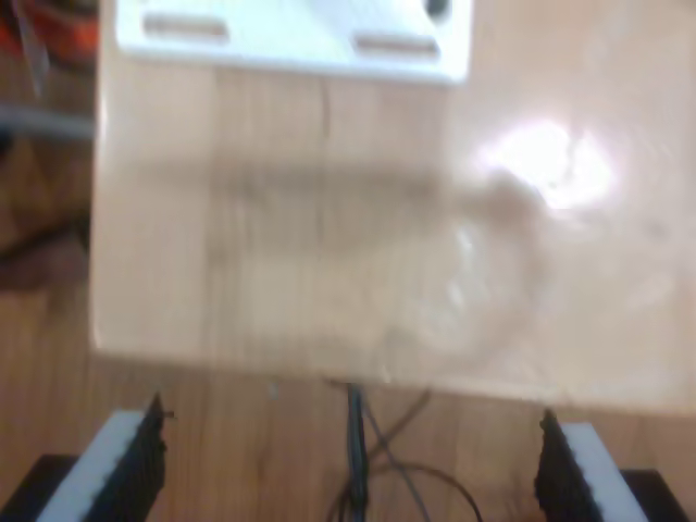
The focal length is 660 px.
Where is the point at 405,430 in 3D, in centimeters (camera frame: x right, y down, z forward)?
(7.1, 24.7, 95.8)

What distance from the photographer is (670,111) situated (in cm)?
23.5

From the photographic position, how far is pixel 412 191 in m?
0.244

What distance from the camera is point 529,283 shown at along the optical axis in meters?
0.246

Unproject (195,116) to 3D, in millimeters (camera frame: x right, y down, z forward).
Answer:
(-59, -52, 244)

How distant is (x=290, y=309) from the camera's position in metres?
0.252

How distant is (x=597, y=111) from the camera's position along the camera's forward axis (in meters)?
0.237

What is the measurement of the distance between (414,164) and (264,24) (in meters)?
0.073

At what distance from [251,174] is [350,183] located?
0.121 feet

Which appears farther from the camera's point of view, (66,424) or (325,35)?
(66,424)

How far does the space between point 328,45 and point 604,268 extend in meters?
0.128

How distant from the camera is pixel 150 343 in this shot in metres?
0.256

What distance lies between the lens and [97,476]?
106 mm

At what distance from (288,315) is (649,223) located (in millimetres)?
137

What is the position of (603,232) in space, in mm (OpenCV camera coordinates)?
(90, -10, 242)

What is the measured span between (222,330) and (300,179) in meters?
0.065

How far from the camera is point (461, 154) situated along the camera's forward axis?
241 millimetres

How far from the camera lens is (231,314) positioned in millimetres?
253

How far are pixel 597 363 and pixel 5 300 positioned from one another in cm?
70.1

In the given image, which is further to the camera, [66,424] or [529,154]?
[66,424]
